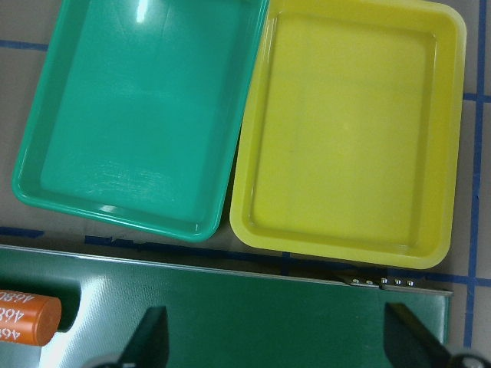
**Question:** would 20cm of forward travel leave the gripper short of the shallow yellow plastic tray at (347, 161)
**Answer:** Yes.

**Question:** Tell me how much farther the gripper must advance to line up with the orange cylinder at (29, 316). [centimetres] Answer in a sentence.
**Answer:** To be level with the orange cylinder at (29, 316), the gripper must still advance 16.8cm.

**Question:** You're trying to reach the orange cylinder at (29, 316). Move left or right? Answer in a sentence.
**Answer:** Relative to the gripper, the orange cylinder at (29, 316) is on the left.

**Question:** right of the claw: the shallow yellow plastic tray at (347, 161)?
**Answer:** Yes.

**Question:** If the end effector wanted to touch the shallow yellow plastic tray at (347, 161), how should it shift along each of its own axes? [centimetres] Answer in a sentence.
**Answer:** In the end effector's own frame, reaching the shallow yellow plastic tray at (347, 161) takes a move of 11.3cm right, 5.4cm up and 29.8cm forward.

